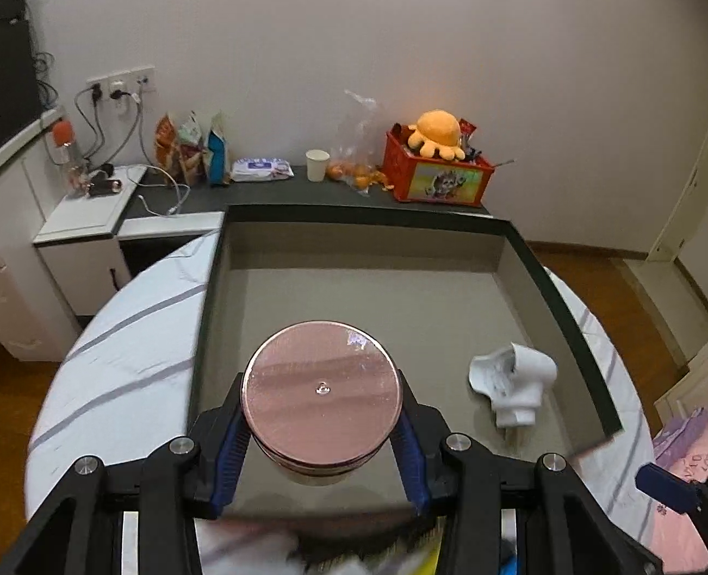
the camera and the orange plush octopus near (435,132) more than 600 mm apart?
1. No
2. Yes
2

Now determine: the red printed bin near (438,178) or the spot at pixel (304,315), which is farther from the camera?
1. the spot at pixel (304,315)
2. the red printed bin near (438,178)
2

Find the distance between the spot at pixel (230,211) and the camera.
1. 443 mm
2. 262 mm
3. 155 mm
2

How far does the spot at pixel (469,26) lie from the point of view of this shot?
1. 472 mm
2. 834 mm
2

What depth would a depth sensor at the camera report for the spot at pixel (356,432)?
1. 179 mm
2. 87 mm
2

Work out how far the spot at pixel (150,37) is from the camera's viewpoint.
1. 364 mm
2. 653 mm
2

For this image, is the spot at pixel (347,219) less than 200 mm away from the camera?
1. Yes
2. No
2

